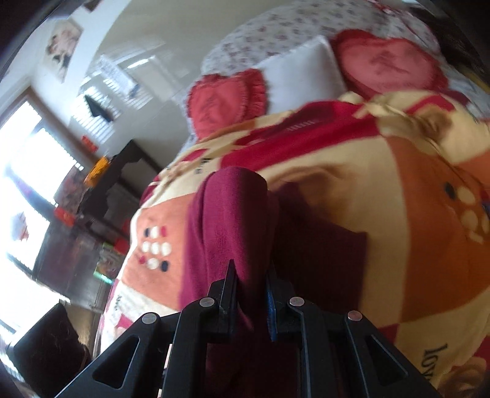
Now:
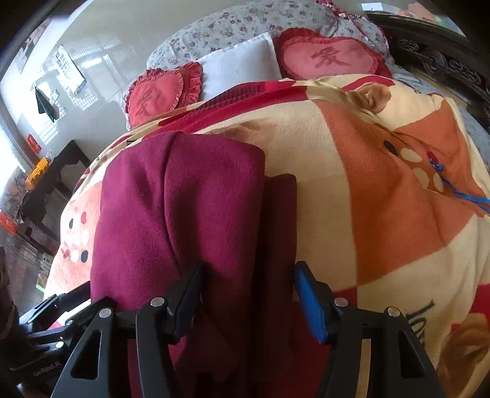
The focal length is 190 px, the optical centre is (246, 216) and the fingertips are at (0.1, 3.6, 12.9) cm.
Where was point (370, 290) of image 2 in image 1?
[407, 328]
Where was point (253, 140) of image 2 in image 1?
[335, 190]
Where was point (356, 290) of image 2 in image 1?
[397, 326]
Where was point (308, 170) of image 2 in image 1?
[380, 227]
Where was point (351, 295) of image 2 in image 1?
[393, 330]
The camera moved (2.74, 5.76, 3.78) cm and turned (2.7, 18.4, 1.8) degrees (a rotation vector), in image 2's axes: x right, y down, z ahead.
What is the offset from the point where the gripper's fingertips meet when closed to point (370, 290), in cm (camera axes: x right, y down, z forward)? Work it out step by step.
Same point in image 1: (407, 328)
Lens distortion: too large to triangulate
Estimated depth ≈ 11.4 cm
Right of the camera ≈ 9.5 cm
Down from the camera ≈ 5.6 cm
From the fingertips = (right, down, depth) - fingertips = (9.5, 5.6, 11.4) - (0.1, 3.6, 12.9) = (9.4, 2.0, -1.5) cm
Between the fingers? no
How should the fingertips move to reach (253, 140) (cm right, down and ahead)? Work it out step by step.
Same point in image 1: (335, 190)
Lens distortion: small
Without the rotation = (335, 190) rotated by (-2.7, -18.4, -1.8) degrees = (267, 199)
Shift in y = 199 - 140 = 59 px
Pixels from centre = 199 - 216 = -17 px
Depth = (focal length * move down - pixels from centre * move ahead) / shift = (190 * 5.76 - (-17) * 3.78) / 59 = (1094.4 - (-64.26)) / 59 = 1158.66 / 59 = 19.6 cm
Right of the camera ≈ 0.7 cm
Down from the camera ≈ -8.3 cm
From the fingertips = (right, down, depth) - fingertips = (0.7, -8.3, 19.6) - (0.1, 3.6, 12.9) = (0.6, -11.9, 6.7) cm
Between the fingers? no
